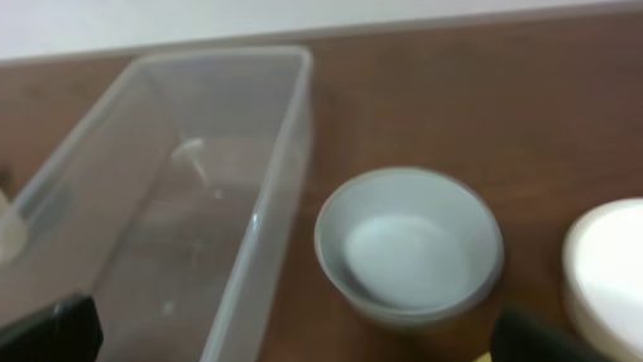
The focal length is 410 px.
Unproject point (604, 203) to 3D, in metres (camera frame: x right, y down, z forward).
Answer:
(0.217, 0.017, 0.331)

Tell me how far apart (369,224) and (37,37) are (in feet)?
2.155

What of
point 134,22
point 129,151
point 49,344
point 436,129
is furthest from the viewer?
point 134,22

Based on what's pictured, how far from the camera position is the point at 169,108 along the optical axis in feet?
1.404

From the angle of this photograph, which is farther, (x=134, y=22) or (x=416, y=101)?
(x=134, y=22)

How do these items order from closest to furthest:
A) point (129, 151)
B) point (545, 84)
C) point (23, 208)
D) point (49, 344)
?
point (49, 344) < point (23, 208) < point (129, 151) < point (545, 84)

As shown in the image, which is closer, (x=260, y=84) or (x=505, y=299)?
(x=505, y=299)

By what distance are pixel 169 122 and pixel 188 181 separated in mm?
74

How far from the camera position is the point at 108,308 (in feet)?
1.051

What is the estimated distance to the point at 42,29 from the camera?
2.076 ft

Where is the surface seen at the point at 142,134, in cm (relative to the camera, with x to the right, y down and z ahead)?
(-17.8, -4.6, 39.4)

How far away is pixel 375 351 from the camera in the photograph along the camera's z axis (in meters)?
0.274

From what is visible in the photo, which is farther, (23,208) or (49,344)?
(23,208)

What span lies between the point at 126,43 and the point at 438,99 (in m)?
0.495

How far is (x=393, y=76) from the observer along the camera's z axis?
487 millimetres

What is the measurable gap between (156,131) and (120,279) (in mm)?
155

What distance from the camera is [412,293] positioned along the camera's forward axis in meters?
0.299

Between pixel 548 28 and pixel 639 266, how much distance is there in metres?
0.332

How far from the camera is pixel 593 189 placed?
341 mm

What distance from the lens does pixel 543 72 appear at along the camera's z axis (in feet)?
1.489

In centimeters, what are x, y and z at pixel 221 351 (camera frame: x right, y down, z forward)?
(-5.1, 8.7, 20.5)

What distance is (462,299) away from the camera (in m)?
0.278

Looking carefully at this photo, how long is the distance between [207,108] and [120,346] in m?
0.241
